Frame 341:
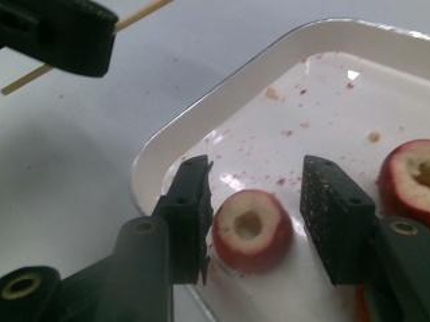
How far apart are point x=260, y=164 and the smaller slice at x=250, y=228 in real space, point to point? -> 3.7 cm.
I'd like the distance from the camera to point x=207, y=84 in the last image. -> 19.3 cm.
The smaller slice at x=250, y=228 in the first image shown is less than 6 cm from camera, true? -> No.
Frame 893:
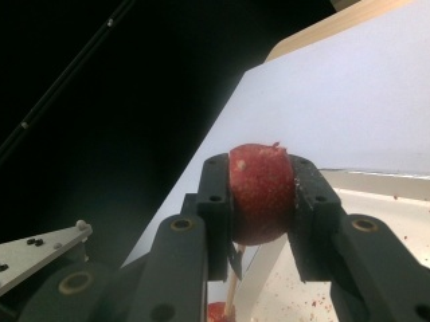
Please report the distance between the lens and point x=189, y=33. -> 110.0 cm.
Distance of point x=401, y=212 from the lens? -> 17.9 cm.
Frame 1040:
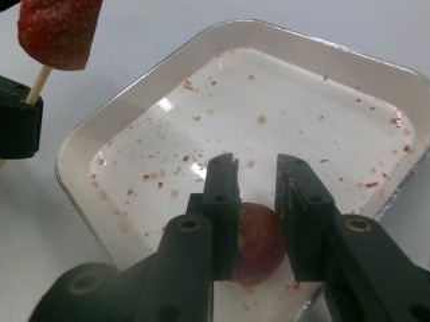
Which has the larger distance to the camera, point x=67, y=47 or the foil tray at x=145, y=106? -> The foil tray at x=145, y=106.
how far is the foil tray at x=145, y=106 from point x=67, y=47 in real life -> 10.5 cm.
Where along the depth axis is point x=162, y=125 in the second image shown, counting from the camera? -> 109.8 cm.
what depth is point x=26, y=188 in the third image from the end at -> 18.7 cm.
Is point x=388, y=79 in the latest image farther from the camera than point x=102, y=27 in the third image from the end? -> Yes.
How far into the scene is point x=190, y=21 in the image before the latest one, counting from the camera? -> 109.8 cm.
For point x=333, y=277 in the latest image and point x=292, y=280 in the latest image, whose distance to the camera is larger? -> Point x=292, y=280 in the latest image.
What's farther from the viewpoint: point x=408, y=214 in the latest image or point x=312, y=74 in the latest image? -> Point x=312, y=74 in the latest image.
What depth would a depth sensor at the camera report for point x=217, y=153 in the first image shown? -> 15.0 cm.
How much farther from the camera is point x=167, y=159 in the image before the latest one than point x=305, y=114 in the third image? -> 96.1 cm.
